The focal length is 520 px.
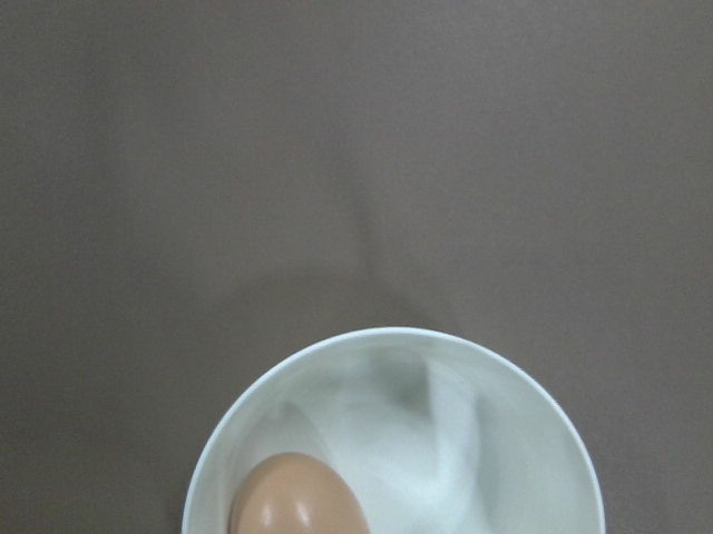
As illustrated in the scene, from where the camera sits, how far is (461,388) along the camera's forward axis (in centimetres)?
18.1

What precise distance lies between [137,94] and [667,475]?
0.808ft

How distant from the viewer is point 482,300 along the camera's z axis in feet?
0.64

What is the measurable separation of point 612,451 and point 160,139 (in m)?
0.21

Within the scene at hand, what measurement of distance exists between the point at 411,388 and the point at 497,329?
0.132ft

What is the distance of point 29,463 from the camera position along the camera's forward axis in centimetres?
18.6

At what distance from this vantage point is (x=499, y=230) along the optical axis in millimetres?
196

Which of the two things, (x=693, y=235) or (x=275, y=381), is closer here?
(x=275, y=381)

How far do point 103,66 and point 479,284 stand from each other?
0.16 metres

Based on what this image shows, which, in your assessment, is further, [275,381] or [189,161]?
[189,161]

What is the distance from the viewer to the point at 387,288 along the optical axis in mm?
193

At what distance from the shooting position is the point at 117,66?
190mm

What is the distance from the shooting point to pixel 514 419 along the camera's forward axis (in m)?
0.17

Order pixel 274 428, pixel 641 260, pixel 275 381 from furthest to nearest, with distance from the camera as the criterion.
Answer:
pixel 641 260, pixel 274 428, pixel 275 381

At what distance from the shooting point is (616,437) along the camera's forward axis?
0.20m

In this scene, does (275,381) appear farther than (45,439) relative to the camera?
No

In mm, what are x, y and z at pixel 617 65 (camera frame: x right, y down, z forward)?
(101, -79, 200)

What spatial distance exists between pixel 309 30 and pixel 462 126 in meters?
0.07

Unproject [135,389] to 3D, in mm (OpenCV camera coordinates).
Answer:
(-80, 44, 188)

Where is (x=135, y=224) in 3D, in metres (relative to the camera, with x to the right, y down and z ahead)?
(-0.081, -0.017, 0.189)

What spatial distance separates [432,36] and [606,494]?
0.611 ft

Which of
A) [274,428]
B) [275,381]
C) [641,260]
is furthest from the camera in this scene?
[641,260]

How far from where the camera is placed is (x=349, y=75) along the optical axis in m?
0.20
